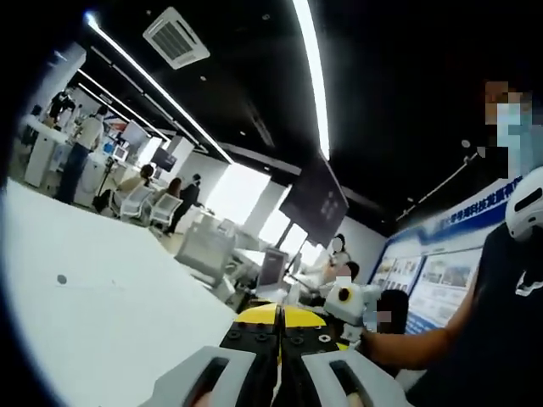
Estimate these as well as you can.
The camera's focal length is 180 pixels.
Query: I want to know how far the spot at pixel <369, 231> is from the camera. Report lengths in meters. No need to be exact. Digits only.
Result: 4.3
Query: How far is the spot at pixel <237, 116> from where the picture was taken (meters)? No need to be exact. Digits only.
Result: 3.2
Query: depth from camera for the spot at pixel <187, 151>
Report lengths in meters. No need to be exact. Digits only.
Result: 5.4
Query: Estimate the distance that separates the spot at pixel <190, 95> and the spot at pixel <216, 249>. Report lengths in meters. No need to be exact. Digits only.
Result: 3.5
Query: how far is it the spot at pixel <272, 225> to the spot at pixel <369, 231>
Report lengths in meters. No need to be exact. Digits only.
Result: 2.6
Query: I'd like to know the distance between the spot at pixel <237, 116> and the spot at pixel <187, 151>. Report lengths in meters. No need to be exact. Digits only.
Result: 3.3
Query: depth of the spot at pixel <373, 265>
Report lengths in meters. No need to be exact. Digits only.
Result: 3.9
